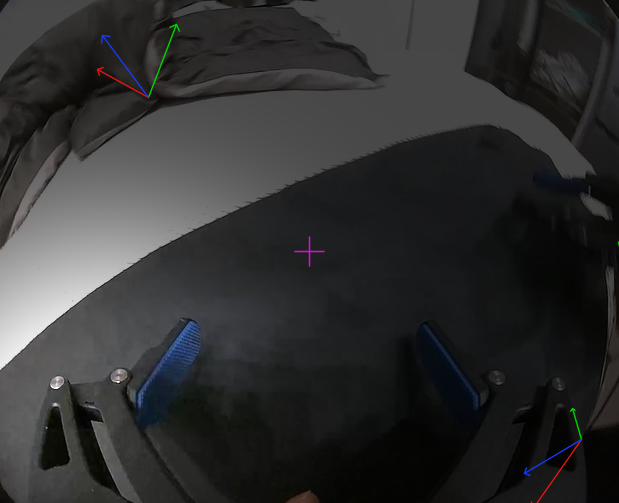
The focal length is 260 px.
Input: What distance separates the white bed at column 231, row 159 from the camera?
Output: 249 mm
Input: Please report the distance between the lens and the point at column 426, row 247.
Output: 133 mm
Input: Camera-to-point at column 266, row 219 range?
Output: 150 mm
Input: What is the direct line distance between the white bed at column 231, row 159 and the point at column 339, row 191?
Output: 145 mm
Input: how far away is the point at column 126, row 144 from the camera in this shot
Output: 278 mm
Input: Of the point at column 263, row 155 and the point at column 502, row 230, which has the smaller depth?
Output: The point at column 502, row 230
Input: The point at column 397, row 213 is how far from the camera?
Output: 151 mm
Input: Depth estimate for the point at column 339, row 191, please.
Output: 162 mm
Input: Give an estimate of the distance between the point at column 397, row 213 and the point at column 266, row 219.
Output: 79 mm
